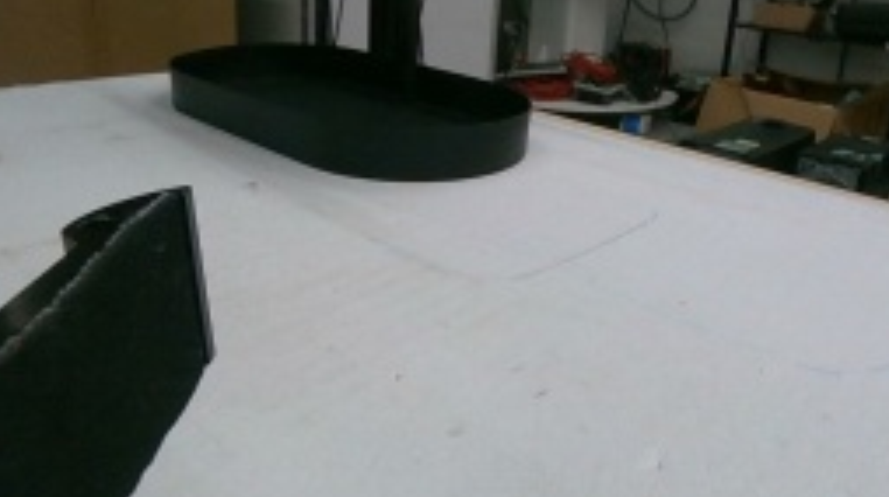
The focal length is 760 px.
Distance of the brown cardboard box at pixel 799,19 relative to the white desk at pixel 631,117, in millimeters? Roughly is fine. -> 753 mm
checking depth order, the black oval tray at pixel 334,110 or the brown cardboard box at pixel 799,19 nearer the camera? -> Should be the black oval tray.
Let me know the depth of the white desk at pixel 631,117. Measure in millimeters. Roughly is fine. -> That's 3205 mm.
